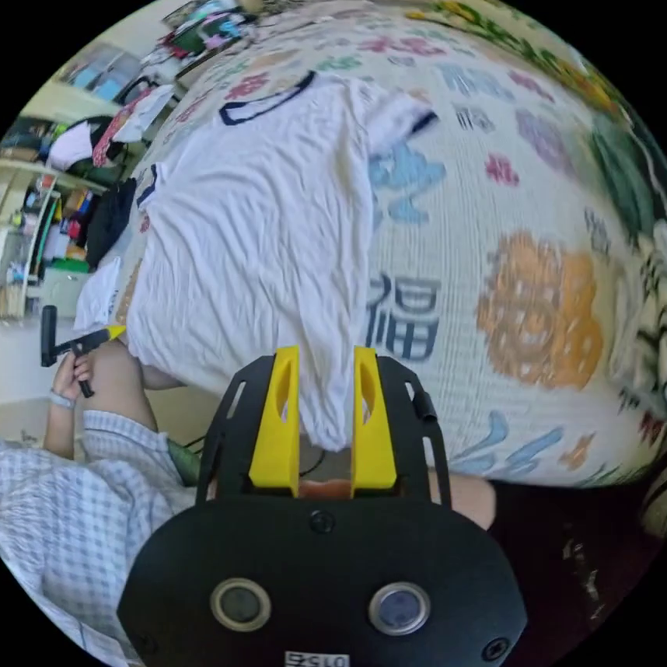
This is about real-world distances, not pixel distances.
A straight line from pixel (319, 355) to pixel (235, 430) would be 0.155 metres long.
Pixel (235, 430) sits 0.069 metres from the camera.
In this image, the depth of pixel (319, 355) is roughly 0.222 metres.
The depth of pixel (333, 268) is 0.223 metres.
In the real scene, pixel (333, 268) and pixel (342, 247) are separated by 0.024 metres, point to point.
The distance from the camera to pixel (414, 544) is 0.034 metres.
